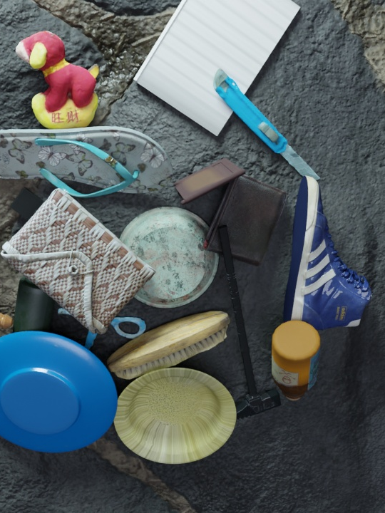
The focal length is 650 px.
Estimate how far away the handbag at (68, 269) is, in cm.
90.1
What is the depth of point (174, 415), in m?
0.986
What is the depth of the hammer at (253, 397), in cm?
96.2
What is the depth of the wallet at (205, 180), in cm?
90.0
